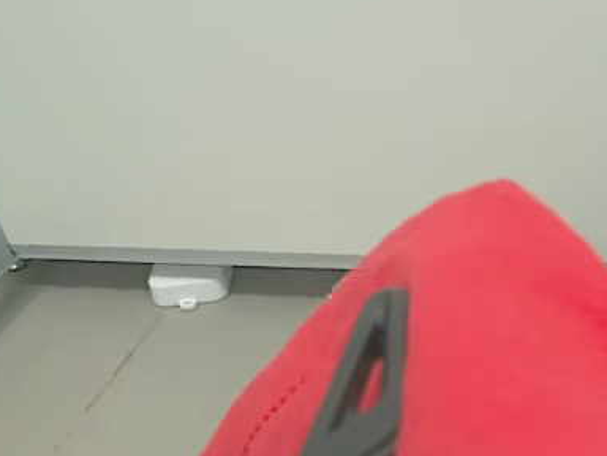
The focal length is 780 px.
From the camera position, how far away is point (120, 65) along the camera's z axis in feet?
2.66

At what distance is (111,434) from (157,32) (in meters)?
0.40

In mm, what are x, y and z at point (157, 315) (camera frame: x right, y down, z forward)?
(-173, 107, 966)

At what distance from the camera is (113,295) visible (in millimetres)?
1024

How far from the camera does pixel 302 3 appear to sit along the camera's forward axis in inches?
27.96

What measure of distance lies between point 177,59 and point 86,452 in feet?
1.31

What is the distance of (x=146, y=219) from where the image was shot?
92.2 centimetres

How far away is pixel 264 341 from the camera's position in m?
0.89

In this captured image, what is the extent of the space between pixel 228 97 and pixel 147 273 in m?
0.34

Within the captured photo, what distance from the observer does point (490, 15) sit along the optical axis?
0.66 metres

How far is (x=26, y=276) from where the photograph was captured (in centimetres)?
109.2

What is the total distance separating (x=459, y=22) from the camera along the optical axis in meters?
0.67

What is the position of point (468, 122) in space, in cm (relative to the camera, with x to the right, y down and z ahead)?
(15.5, -9.9, 72.3)

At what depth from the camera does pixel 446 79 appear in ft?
2.31

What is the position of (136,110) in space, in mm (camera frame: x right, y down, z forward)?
(-167, -119, 836)
